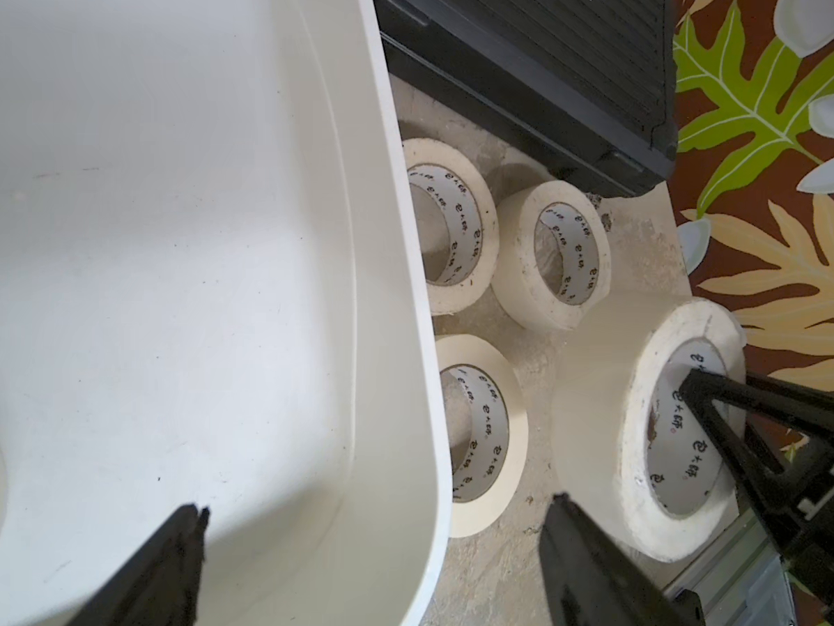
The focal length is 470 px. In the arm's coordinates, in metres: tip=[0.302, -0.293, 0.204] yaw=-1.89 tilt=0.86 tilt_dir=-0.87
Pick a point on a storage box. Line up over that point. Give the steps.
Storage box: pixel (10, 72)
Where the gripper would land: (200, 440)
Offset right in the picture ≈ -0.106 m
Offset up in the picture ≈ 0.168 m
Picture right, in the arm's axes = (cos(yaw), sin(yaw)) = (cos(-1.89), sin(-1.89)) = (-0.314, -0.949)
Picture up, in the arm's axes = (-sin(yaw), cos(yaw)) = (0.949, -0.314)
Move = offset right × picture right + offset up × picture up = -0.106 × (-0.314, -0.949) + 0.168 × (0.949, -0.314) = (0.193, 0.048) m
Target = tip + move = (0.302, -0.293) + (0.193, 0.048) = (0.495, -0.245) m
Length of the move = √(0.193² + 0.048²) = 0.199 m
Lined up to begin with (within 0.02 m)? 0.199 ≥ 0.02, so no
